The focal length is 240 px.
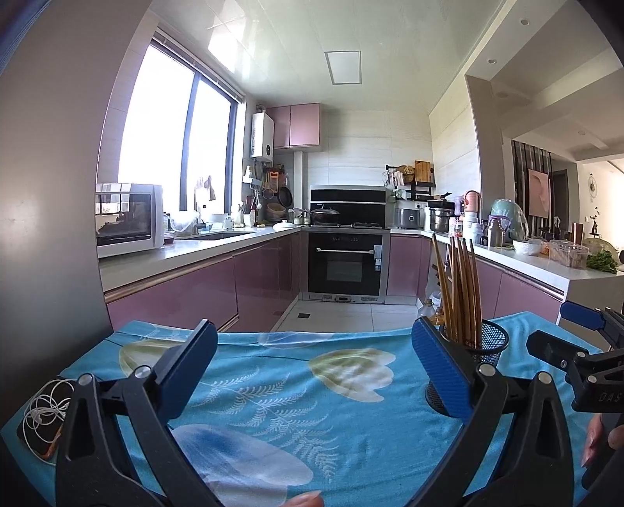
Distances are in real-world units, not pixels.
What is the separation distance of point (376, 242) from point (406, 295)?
663 mm

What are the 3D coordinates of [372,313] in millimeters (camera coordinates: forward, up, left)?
(2257, -585, -588)

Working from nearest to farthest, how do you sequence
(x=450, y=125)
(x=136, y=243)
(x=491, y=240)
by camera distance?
1. (x=136, y=243)
2. (x=491, y=240)
3. (x=450, y=125)

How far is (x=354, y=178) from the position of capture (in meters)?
2.839

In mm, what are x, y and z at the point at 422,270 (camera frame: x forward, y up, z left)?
(2278, -172, -1125)

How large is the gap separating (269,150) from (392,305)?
2.201 metres

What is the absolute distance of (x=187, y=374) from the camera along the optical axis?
0.077m

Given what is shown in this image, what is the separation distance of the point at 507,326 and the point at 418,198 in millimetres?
2596

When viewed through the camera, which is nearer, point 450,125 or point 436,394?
point 436,394

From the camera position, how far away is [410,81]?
1774mm

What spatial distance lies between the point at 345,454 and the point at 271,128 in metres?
2.949

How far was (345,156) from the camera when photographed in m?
2.816

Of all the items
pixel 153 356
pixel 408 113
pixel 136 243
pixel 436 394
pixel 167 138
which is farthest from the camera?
pixel 408 113

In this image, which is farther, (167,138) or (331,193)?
(331,193)

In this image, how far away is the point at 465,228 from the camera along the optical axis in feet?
5.171

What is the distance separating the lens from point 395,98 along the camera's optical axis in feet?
7.237

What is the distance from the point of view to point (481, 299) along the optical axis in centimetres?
100.9

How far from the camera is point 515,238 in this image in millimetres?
1210

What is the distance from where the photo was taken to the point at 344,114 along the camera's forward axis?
2717 millimetres

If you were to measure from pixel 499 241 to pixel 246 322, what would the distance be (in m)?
1.557

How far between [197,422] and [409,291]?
2487 millimetres

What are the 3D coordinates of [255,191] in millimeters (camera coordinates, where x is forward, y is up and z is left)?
(2517, 676, 613)

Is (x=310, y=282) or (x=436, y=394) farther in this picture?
(x=310, y=282)
